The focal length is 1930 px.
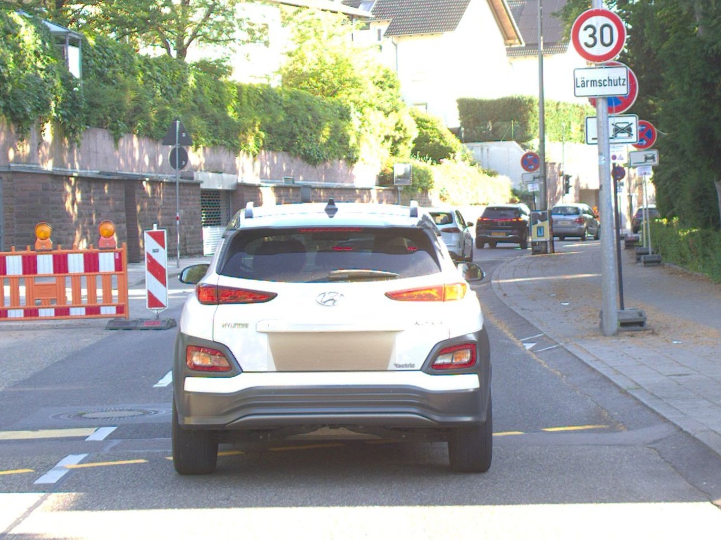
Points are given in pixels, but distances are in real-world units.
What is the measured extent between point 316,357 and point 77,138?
126ft

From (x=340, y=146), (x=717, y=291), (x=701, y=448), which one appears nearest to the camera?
(x=701, y=448)

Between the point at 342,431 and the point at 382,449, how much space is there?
1.93 feet

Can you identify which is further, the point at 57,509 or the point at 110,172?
the point at 110,172

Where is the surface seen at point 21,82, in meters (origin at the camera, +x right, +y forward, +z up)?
(-7.51, 42.58, 4.13)

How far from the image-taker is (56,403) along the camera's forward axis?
1586cm

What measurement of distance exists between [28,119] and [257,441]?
34.1 metres

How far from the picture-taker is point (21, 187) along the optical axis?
42649 mm

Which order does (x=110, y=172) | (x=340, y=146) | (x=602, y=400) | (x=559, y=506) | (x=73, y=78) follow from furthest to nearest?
(x=340, y=146) → (x=110, y=172) → (x=73, y=78) → (x=602, y=400) → (x=559, y=506)

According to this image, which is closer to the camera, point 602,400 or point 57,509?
point 57,509

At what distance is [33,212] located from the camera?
43.3m

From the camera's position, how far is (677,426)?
1298 centimetres

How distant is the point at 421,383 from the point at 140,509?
1.61 metres

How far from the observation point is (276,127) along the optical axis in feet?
228

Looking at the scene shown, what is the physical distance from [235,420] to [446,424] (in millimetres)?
1111

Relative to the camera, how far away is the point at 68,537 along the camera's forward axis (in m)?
9.15

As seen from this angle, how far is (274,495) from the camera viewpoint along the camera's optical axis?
1057 centimetres

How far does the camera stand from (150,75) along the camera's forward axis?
56.0m

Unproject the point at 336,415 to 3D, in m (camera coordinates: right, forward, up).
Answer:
(-0.12, 10.04, -0.75)

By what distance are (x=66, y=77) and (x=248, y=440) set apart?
121ft

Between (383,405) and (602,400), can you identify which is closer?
(383,405)

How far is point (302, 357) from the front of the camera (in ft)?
32.9

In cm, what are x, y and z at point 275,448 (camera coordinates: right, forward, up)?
(-47, 1054, -97)
